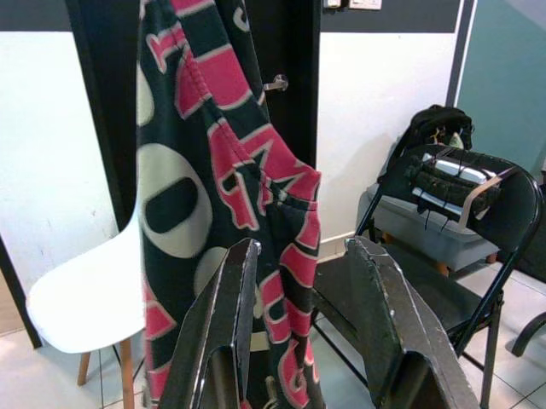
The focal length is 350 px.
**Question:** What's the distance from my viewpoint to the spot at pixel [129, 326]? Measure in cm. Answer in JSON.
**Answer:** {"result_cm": 76.7}

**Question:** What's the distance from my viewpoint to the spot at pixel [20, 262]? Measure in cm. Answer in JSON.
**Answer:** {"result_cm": 104.0}

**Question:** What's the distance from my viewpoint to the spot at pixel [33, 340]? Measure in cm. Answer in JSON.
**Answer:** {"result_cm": 111.3}

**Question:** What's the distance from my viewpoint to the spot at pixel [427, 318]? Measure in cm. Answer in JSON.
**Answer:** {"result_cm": 7.4}

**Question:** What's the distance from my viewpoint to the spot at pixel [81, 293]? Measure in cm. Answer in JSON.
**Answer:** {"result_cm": 85.9}

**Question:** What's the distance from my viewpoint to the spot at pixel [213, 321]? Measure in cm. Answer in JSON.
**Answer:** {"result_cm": 7.4}

